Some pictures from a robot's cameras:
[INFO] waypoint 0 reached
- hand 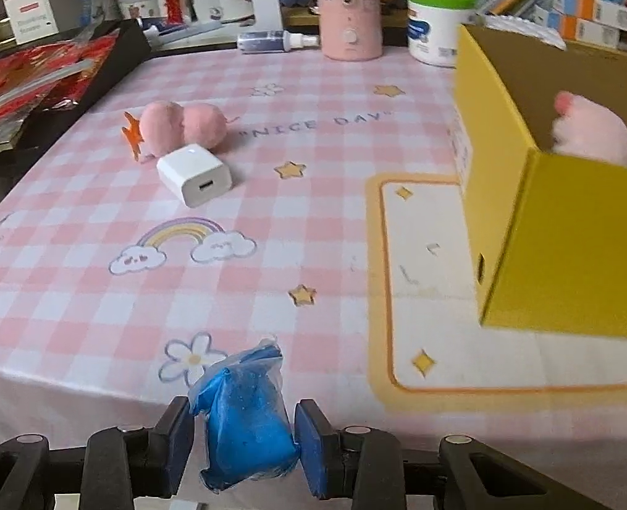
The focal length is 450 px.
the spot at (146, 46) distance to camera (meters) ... 0.716
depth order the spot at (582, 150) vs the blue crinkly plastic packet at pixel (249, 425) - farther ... spot at (582, 150)
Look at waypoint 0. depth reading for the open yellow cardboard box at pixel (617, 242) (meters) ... 0.204
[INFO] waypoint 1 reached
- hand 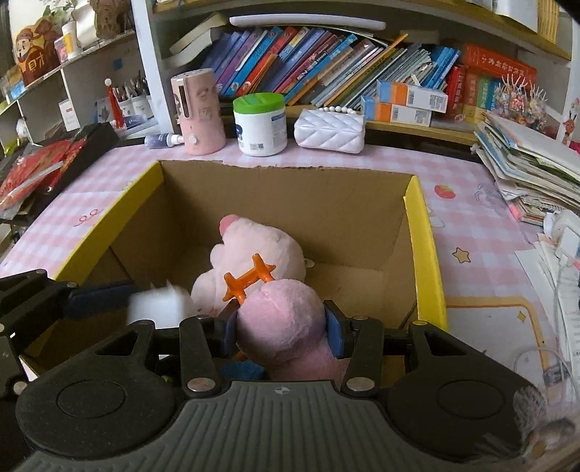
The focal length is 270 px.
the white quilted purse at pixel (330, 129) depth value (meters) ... 0.436
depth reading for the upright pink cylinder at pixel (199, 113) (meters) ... 0.447
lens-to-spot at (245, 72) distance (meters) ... 0.526
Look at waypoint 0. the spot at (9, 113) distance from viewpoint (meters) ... 0.451
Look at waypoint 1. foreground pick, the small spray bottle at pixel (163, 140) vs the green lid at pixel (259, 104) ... green lid
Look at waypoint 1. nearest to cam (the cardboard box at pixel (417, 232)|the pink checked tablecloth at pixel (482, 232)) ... cardboard box
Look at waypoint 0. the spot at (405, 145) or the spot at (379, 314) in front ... spot at (379, 314)
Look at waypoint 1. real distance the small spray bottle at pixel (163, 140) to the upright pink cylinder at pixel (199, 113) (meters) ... 0.152
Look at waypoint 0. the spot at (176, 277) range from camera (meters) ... 0.305
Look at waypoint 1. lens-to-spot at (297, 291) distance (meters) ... 0.117
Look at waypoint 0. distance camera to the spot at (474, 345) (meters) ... 0.255
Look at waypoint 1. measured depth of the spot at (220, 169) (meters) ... 0.233
